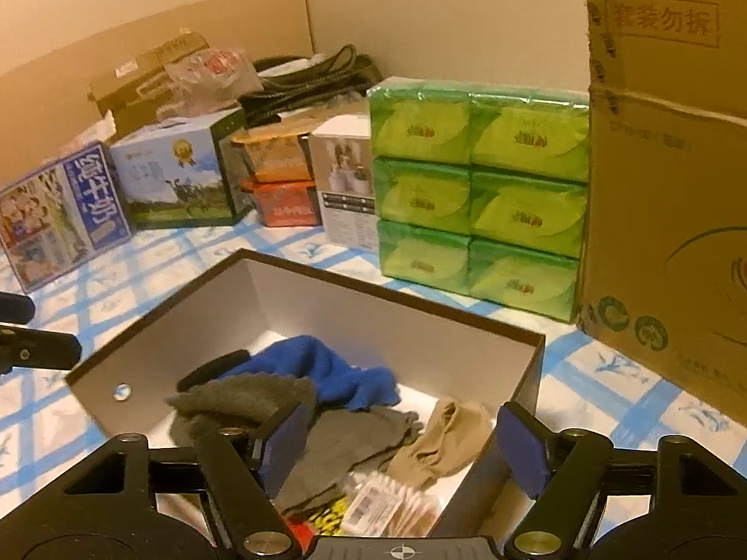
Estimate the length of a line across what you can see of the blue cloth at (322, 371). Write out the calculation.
Physical span ~ 13.9 cm
Edges: (258, 353), (398, 394)
Apparent span = sqrt((398 - 258)**2 + (394 - 353)**2) = 146 px
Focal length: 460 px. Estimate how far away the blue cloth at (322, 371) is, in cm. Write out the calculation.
Depth = focal length * physical span / apparent span = 460 * 13.9 / 146 = 43.8 cm
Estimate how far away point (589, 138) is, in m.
0.380
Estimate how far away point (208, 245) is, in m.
0.761
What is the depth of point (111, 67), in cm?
119.2
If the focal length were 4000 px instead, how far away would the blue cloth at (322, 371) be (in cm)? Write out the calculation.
Depth = focal length * physical span / apparent span = 4000 * 13.9 / 146 = 380.8 cm
